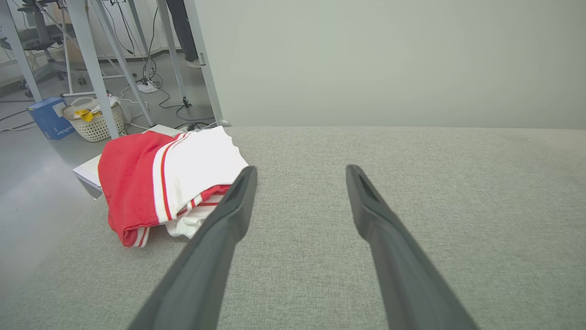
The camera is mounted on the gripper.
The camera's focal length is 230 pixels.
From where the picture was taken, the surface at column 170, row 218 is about 22 cm away.
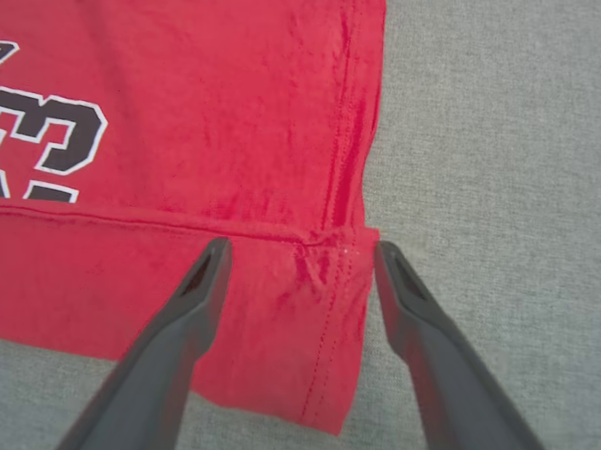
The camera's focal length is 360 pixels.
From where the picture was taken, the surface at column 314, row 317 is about 14 cm away.
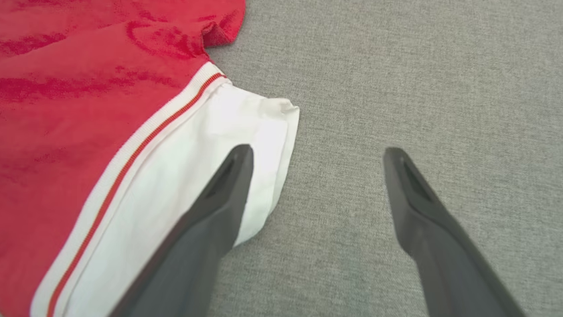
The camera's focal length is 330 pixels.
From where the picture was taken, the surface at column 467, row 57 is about 20 cm away.
